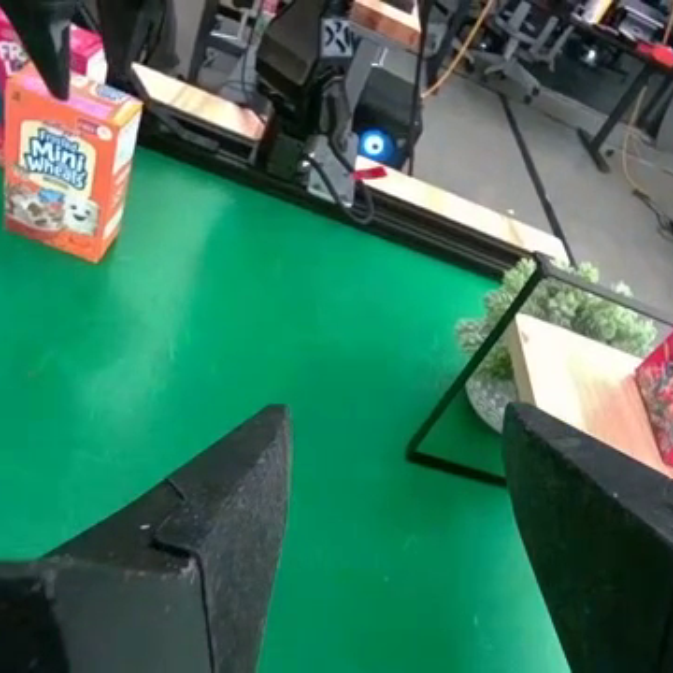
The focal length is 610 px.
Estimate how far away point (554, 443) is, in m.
0.09
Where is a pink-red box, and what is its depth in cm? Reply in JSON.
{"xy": [88, 49], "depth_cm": 44.9}
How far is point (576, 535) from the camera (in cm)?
8.0
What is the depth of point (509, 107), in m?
4.57
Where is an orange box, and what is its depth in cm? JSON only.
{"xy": [68, 137], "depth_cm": 40.3}
